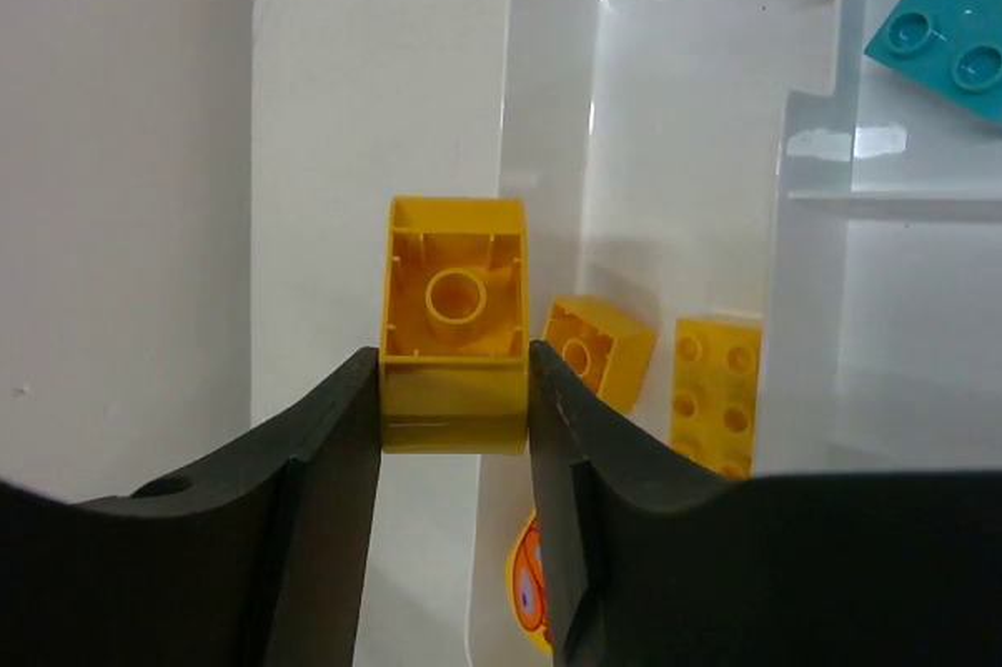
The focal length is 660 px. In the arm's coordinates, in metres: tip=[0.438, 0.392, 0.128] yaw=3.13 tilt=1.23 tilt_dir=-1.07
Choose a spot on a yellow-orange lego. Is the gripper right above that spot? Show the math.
Yellow-orange lego: pixel (455, 276)
Spot straight below the gripper: (456, 357)
Offset right in the picture: about 0.003 m
Offset up in the picture: about 0.018 m
Picture right, in the arm's axes = (cos(yaw), sin(yaw)) = (cos(3.13), sin(3.13)) = (-1.000, 0.012)
Picture up, in the arm's axes = (-sin(yaw), cos(yaw)) = (-0.012, -1.000)
Move = offset right * picture right + offset up * picture up = 0.003 * (-1.000, 0.012) + 0.018 * (-0.012, -1.000) = (-0.003, -0.018) m
Target = tip + move = (0.438, 0.392) + (-0.003, -0.018) = (0.435, 0.374) m
Distance to move = sqrt((-0.003)^2 + (-0.018)^2) = 0.018 m
Lined up (within 0.02 m)? 0.018 < 0.02, so yes
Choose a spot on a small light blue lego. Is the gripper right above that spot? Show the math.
Small light blue lego: pixel (944, 35)
Spot straight below the gripper: (456, 357)
Offset right in the picture: about 0.077 m
Offset up in the picture: about 0.065 m
Picture right, in the arm's axes = (cos(yaw), sin(yaw)) = (cos(3.13), sin(3.13)) = (-1.000, 0.012)
Picture up, in the arm's axes = (-sin(yaw), cos(yaw)) = (-0.012, -1.000)
Move = offset right * picture right + offset up * picture up = 0.077 * (-1.000, 0.012) + 0.065 * (-0.012, -1.000) = (-0.078, -0.064) m
Target = tip + move = (0.438, 0.392) + (-0.078, -0.064) = (0.360, 0.328) m
Distance to move = sqrt((-0.078)^2 + (-0.064)^2) = 0.101 m
Lined up (within 0.02 m)? 0.101 >= 0.02, so no
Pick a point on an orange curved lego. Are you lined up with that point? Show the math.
Orange curved lego: pixel (526, 563)
Spot straight below the gripper: (456, 357)
Offset right in the picture: about -0.057 m (as if seen from straight overhead; perspective puts the point's pixel right of the landing spot)
Offset up in the picture: about -0.075 m
Picture right, in the arm's axes = (cos(yaw), sin(yaw)) = (cos(3.13), sin(3.13)) = (-1.000, 0.012)
Picture up, in the arm's axes = (-sin(yaw), cos(yaw)) = (-0.012, -1.000)
Move = offset right * picture right + offset up * picture up = -0.057 * (-1.000, 0.012) + (-0.075) * (-0.012, -1.000) = (0.058, 0.074) m
Target = tip + move = (0.438, 0.392) + (0.058, 0.074) = (0.496, 0.466) m
Distance to move = sqrt(0.058^2 + 0.074^2) = 0.094 m
Lined up (within 0.02 m)? 0.094 >= 0.02, so no
